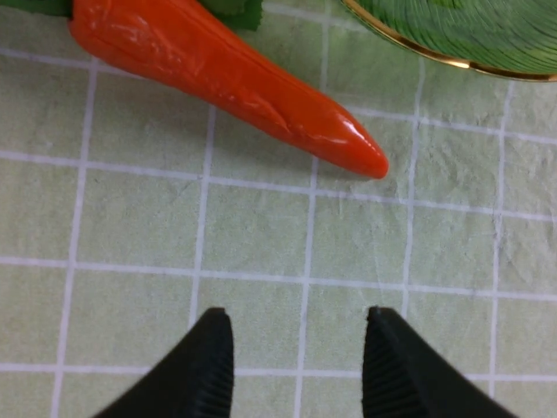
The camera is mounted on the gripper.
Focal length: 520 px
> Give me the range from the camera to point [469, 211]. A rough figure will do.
~0.25 m
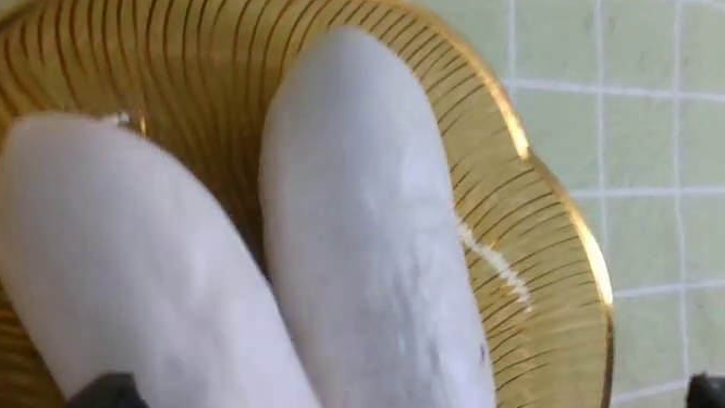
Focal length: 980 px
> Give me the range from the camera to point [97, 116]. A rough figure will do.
~0.23 m
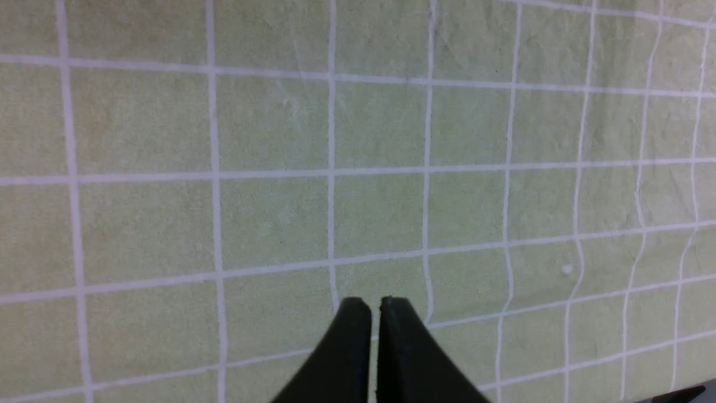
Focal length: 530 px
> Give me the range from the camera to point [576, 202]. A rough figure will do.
~0.29 m
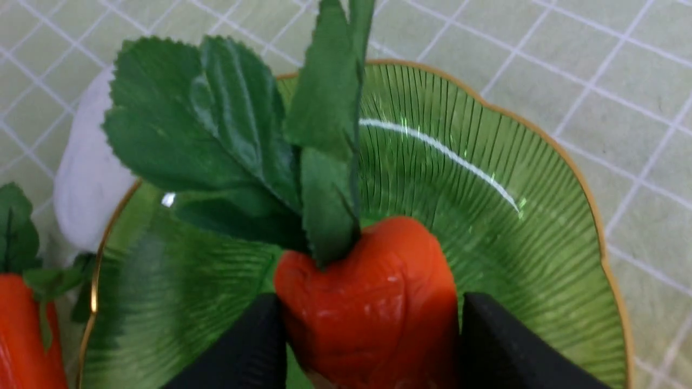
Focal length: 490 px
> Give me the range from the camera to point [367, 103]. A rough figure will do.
~0.27 m
